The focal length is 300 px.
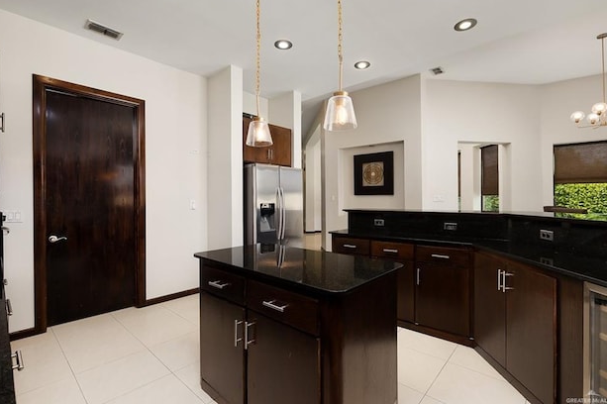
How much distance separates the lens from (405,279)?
2.88 m

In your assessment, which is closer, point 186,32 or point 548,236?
point 548,236

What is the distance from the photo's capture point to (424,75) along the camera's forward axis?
16.8 ft

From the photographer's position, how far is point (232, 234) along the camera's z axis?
3.87 metres

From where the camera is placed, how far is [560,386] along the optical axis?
1653 mm

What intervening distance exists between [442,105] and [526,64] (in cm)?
133

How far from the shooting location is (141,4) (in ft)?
8.86

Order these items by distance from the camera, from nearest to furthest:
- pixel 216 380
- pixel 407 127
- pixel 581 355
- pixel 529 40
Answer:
pixel 581 355 → pixel 216 380 → pixel 529 40 → pixel 407 127

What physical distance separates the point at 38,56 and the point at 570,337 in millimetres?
4748

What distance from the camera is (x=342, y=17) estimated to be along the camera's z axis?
2.89m

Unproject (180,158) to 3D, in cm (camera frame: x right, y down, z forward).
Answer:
(-164, -57, 398)

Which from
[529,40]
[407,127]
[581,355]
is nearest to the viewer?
[581,355]

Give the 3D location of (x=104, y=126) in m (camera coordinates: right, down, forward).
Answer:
(-2.27, -0.86, 3.42)

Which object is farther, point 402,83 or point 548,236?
point 402,83

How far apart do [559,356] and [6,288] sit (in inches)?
170

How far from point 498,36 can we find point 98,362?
503 centimetres

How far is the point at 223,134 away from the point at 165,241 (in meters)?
1.58

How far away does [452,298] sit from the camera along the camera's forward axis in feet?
8.57

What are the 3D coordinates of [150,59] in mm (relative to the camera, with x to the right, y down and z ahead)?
(-1904, -1763, 3712)

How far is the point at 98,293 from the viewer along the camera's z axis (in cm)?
338

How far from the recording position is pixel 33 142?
2.88 metres

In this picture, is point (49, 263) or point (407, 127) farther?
point (407, 127)

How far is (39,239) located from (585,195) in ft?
27.2
